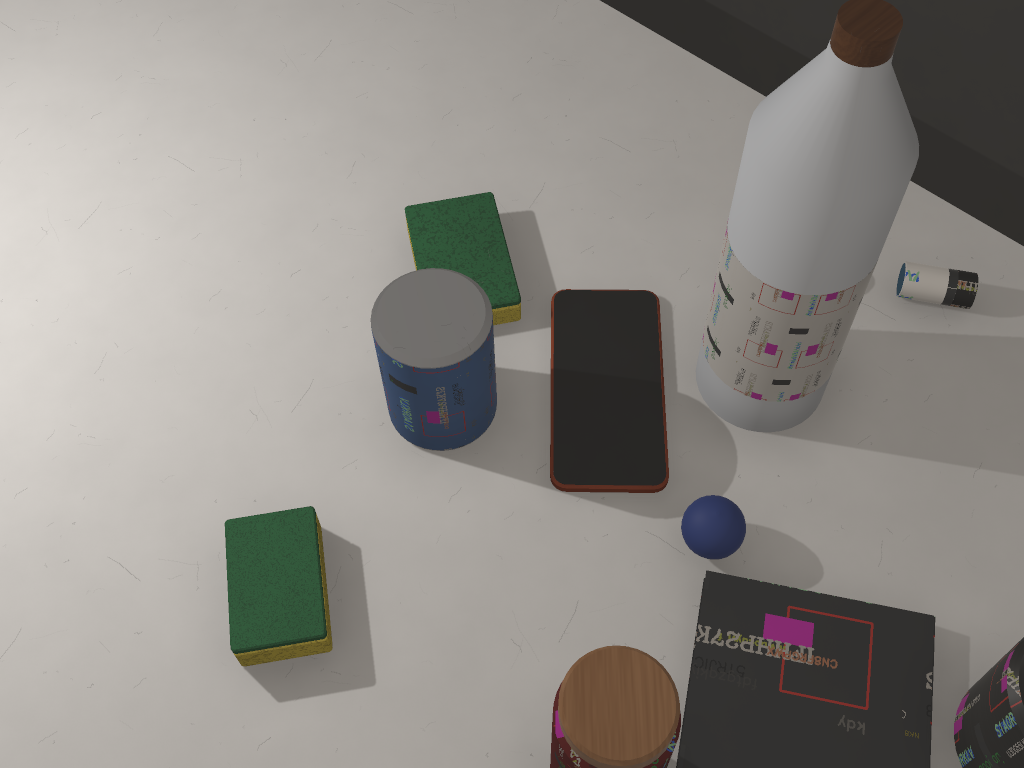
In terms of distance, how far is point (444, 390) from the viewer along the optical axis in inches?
27.85

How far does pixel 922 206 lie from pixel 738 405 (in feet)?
0.824

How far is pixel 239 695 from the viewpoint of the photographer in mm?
690

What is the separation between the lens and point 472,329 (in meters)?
0.694

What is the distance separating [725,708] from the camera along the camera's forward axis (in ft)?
2.192

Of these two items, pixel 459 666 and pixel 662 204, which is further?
pixel 662 204

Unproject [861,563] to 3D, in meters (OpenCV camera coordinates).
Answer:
(0.219, 0.113, 0.728)

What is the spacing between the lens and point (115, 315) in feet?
2.753

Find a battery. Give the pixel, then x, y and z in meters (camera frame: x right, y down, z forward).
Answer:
(937,285), at (0.298, -0.069, 0.813)

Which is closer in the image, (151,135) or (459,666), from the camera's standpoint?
(459,666)

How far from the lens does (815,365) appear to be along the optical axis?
0.715 meters

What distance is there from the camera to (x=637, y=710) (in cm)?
53.4

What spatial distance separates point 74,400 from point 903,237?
60.9cm

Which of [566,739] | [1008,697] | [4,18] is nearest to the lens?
[566,739]

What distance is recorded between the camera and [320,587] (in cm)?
69.4

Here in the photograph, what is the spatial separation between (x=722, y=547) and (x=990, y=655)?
0.171 meters

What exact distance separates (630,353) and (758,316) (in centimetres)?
14.2

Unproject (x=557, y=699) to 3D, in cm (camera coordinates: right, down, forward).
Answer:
(2.2, 15.1, 55.6)
